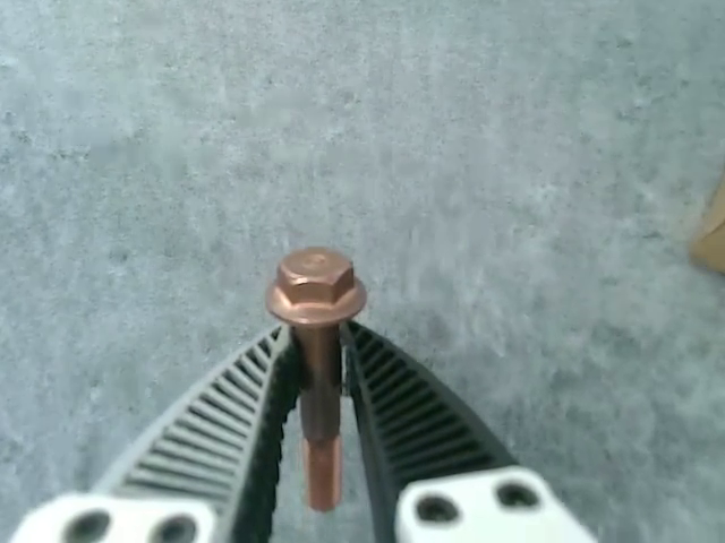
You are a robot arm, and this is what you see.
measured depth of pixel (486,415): 16.9 cm
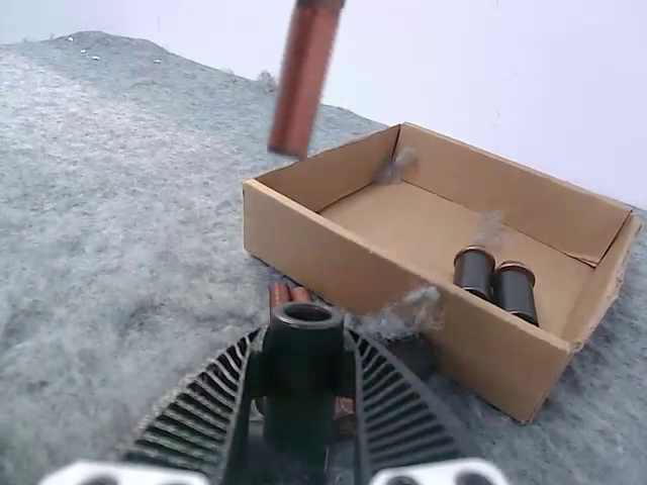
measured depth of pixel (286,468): 12.8 cm
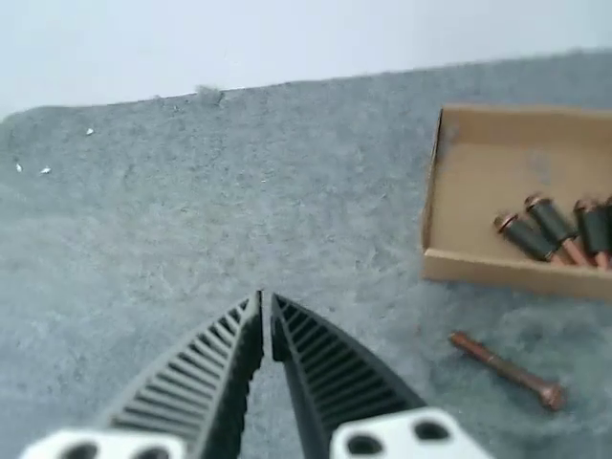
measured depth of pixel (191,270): 36.5 cm
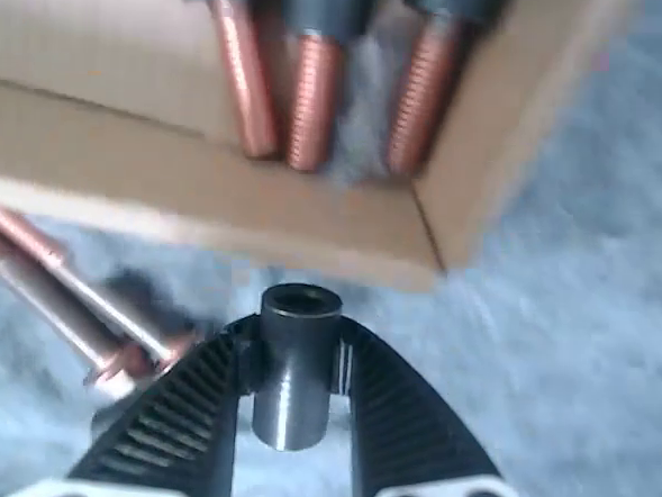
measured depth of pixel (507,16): 9.4 cm
